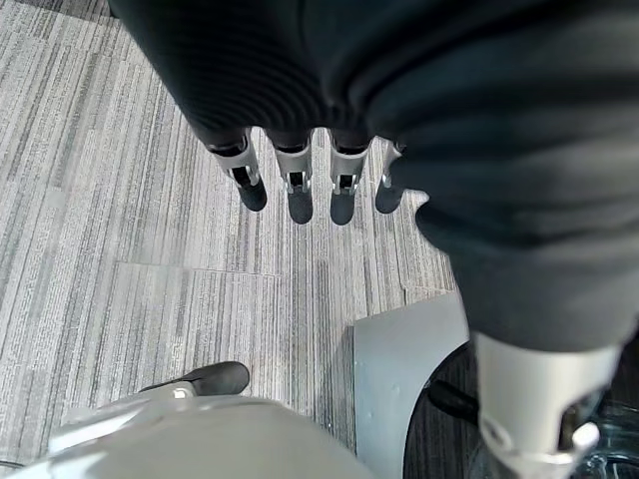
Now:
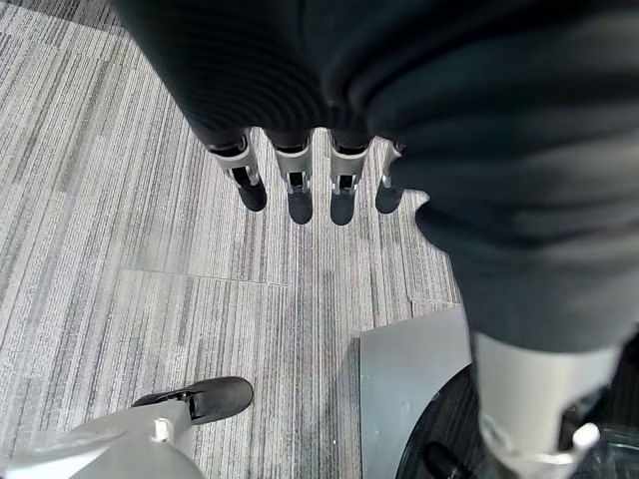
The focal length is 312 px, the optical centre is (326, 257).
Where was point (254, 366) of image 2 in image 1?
[250, 355]
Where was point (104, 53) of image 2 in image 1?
[93, 44]
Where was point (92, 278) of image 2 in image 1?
[90, 272]
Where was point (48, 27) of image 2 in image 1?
[36, 19]
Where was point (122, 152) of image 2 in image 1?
[114, 146]
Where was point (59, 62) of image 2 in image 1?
[48, 55]
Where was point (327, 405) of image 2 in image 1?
[323, 391]
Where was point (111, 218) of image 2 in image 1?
[106, 212]
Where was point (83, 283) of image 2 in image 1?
[81, 278]
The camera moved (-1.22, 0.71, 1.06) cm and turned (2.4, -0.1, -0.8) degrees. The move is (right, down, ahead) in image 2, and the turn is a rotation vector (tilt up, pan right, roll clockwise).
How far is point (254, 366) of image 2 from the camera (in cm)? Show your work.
In image 1: (250, 355)
Lens distortion: small
With the camera's turn undone = (250, 355) rotated by (-2.4, 0.1, 0.8) degrees = (248, 368)
Disparity in x = 248 - 254 = -6 px, too small to triangulate
Estimated depth ≈ 56.3 cm
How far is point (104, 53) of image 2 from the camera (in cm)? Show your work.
In image 1: (93, 44)
Lens distortion: small
With the camera's turn undone = (93, 44) rotated by (-2.4, 0.1, 0.8) degrees = (103, 60)
Disparity in y = 60 - 53 = 7 px, too small to triangulate
Estimated depth ≈ 68.5 cm
